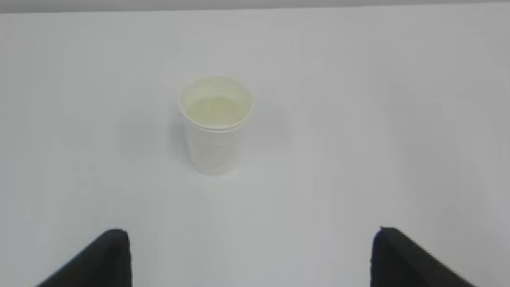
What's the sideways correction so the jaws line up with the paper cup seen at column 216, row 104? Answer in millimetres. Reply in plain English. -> Measured left/right from the fingertips, the paper cup seen at column 216, row 104 sits 30 mm left.
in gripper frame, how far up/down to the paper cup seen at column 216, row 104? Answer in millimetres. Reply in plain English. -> In gripper coordinates, the vertical correction needed to align with the paper cup seen at column 216, row 104 is 56 mm down.
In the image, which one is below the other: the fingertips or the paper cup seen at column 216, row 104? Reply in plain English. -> In the image, the fingertips are below the paper cup seen at column 216, row 104.
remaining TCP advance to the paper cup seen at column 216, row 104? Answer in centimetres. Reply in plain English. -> In the gripper's forward direction, the gap from the tips to the paper cup seen at column 216, row 104 measures 33.5 cm.
